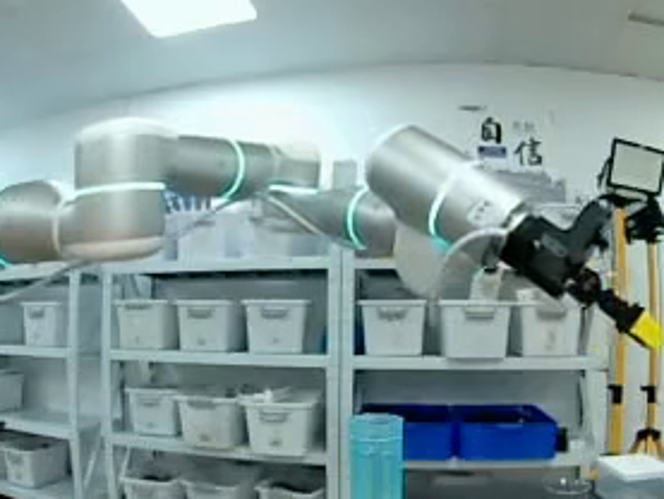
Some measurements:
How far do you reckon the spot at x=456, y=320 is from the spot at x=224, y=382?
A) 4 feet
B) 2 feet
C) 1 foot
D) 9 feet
A
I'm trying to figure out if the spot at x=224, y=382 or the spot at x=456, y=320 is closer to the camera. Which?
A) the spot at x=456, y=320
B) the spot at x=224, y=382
A
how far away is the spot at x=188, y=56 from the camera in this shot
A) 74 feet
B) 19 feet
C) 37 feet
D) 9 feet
D
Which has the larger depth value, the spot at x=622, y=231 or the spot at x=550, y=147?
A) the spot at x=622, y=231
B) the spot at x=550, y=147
B
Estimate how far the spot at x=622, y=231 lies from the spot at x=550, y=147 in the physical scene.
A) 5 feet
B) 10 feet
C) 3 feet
C
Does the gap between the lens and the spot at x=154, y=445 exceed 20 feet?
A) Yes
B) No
B
